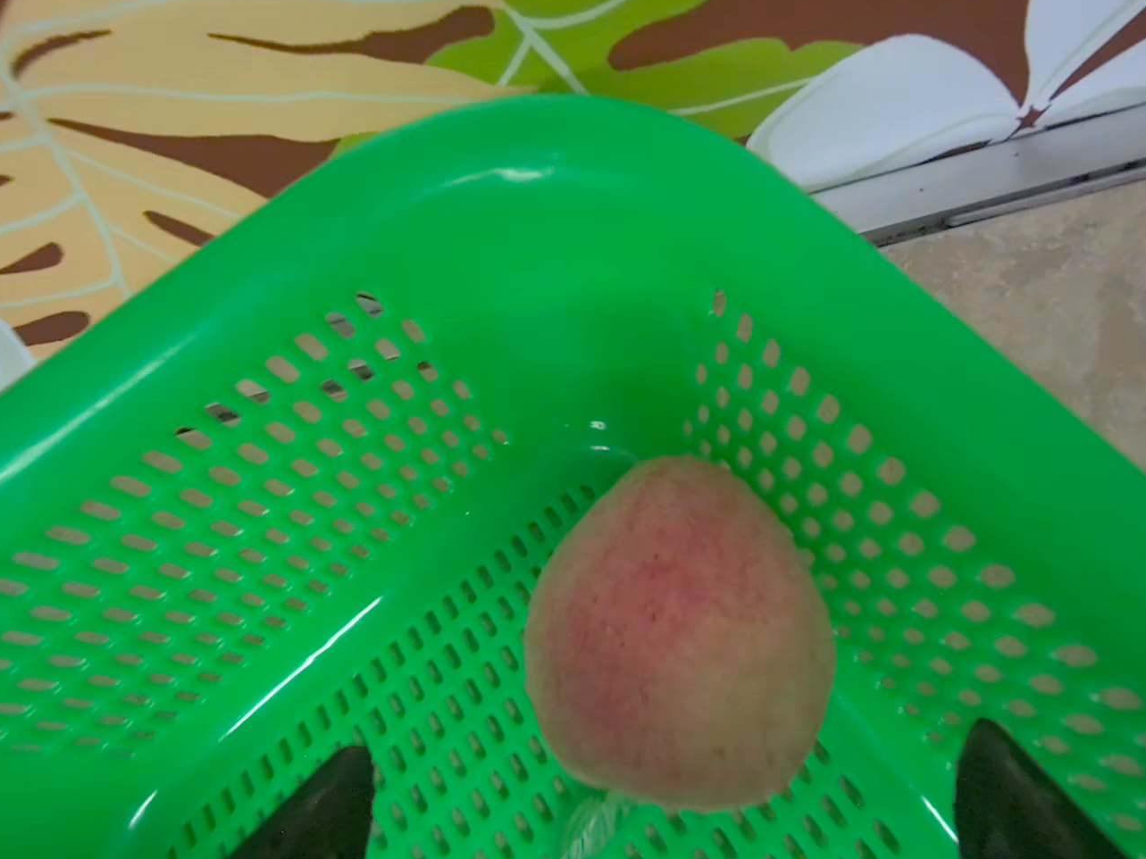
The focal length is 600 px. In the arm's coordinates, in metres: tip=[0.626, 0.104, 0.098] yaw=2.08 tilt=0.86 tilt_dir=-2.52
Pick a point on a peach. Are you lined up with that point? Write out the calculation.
Peach: pixel (680, 645)
Where the gripper would land if lowered straight down: (633, 771)
Error right in the picture ≈ 0.010 m
Error up in the picture ≈ 0.020 m
Picture right, in the arm's axes = (cos(yaw), sin(yaw)) = (cos(2.08), sin(2.08)) = (-0.487, 0.873)
Picture up, in the arm's axes = (-sin(yaw), cos(yaw)) = (-0.873, -0.487)
Move = error right × picture right + error up × picture up = 0.010 × (-0.487, 0.873) + 0.020 × (-0.873, -0.487) = (-0.022, -0.001) m
New position = tip + move = (0.626, 0.104) + (-0.022, -0.001) = (0.604, 0.103) m
Length of the move = √((-0.022)² + (-0.001)²) = 0.022 m
Lined up (within 0.02 m)? 0.022 ≥ 0.02, so no
